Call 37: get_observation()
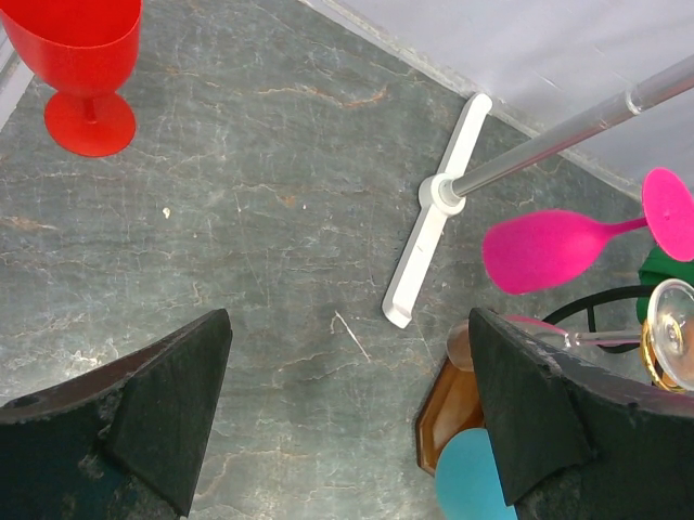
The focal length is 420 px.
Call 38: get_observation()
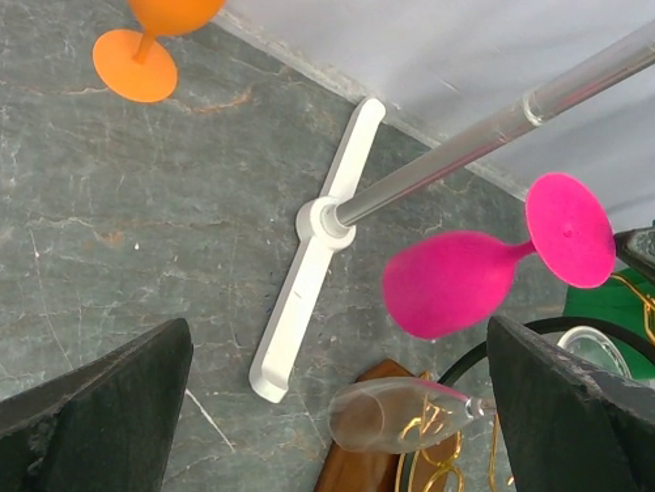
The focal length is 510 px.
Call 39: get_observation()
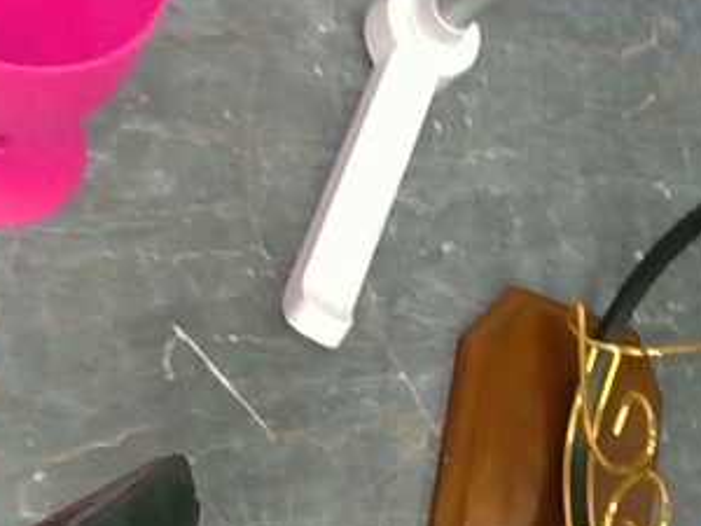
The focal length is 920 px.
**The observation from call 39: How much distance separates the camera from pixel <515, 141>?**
53.4 cm

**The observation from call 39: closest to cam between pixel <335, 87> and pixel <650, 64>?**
pixel <335, 87>

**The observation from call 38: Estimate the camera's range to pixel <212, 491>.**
39.9 cm

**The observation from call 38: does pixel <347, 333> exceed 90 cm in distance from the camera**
no

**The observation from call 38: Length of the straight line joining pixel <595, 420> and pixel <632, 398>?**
0.8 cm

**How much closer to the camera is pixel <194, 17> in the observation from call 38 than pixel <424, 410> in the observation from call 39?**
8.3 cm

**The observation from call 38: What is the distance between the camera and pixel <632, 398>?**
8.3 cm

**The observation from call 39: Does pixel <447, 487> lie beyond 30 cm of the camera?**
yes

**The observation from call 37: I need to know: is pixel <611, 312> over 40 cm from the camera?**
yes

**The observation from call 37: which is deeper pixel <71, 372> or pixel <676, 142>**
pixel <676, 142>

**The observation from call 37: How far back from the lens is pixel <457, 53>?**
56.8 cm

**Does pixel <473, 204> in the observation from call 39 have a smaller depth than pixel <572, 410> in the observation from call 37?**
no

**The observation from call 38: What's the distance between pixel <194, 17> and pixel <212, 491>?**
36.3 cm

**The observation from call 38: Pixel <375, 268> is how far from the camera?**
56.2 cm

